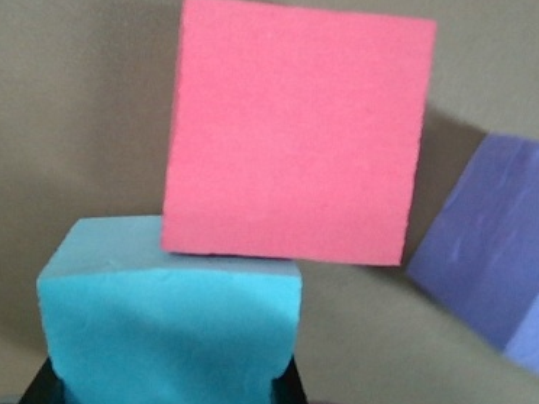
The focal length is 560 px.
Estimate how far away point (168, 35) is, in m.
0.182
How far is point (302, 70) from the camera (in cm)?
12.8
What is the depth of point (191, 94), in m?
0.127
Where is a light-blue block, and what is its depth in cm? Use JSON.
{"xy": [170, 345], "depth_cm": 13.1}
